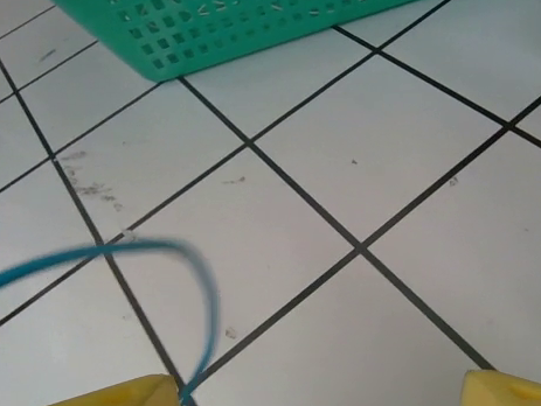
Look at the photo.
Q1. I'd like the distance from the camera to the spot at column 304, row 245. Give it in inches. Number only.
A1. 8.7

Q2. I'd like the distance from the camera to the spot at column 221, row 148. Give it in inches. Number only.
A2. 10.9

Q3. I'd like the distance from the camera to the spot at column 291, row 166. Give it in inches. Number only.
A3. 10.0

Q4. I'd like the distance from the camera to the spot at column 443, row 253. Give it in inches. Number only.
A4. 7.7

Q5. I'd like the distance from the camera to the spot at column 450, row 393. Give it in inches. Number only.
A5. 6.4

